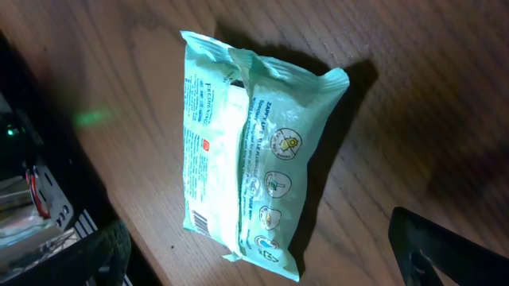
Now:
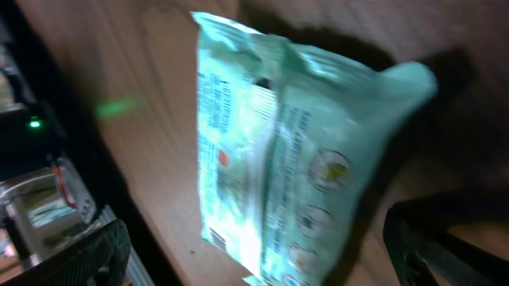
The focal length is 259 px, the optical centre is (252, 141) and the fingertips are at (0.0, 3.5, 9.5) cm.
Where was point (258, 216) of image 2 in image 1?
[236, 190]
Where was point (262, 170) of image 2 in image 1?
[238, 149]
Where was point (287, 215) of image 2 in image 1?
[258, 183]
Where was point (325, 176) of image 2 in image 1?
[284, 147]
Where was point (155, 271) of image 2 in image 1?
[134, 272]
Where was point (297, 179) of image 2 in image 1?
[264, 152]
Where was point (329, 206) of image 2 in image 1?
[287, 170]
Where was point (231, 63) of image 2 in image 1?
[213, 70]
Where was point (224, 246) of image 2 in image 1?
[206, 226]
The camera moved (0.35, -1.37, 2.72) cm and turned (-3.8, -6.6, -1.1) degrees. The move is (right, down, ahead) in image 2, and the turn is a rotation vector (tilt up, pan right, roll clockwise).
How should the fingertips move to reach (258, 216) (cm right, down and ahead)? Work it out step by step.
Match in image 1: (236, 190)
Lens distortion: small
Corrected for the turn = (236, 190) rotated by (3.8, 6.6, 1.1) degrees = (265, 172)
Parallax in y = 172 - 216 = -44 px
Pixels from centre = 172 - 141 = 31 px
Depth = (focal length * move down - pixels from centre * move ahead) / parallax = (259 * (-1.37) - 31 * 2.72) / (-44) = (-354.83 - 84.32) / (-44) = -439.15 / (-44) = 10.0 cm
Right of the camera = (x - centre x) * depth / focal length = (258 - 252) * 10.0 / 259 = 0.2 cm
Down from the camera = (y - centre y) * depth / focal length = (216 - 141) * 10.0 / 259 = 2.9 cm
Offset = (right, down, depth) - fingertips = (0.2, 2.9, 10.0) - (0.0, 3.5, 9.5) = (0.2, -0.6, 0.5) cm
Would closing now pinch that exact spot? maybe
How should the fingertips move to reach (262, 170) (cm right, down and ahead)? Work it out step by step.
Match in image 1: (238, 149)
Lens distortion: small
Corrected for the turn = (238, 149) rotated by (3.8, 6.6, 1.1) degrees = (268, 132)
Parallax in y = 132 - 170 = -38 px
Pixels from centre = 132 - 141 = -9 px
Depth = (focal length * move down - pixels from centre * move ahead) / parallax = (259 * (-1.37) - (-9) * 2.72) / (-38) = (-354.83 - (-24.48)) / (-38) = -330.35 / (-38) = 8.7 cm
Right of the camera = (x - centre x) * depth / focal length = (262 - 252) * 8.7 / 259 = 0.3 cm
Down from the camera = (y - centre y) * depth / focal length = (170 - 141) * 8.7 / 259 = 1.0 cm
Offset = (right, down, depth) - fingertips = (0.3, 1.0, 8.7) - (0.0, 3.5, 9.5) = (0.3, -2.5, -0.8) cm
Would closing now pinch that exact spot? no
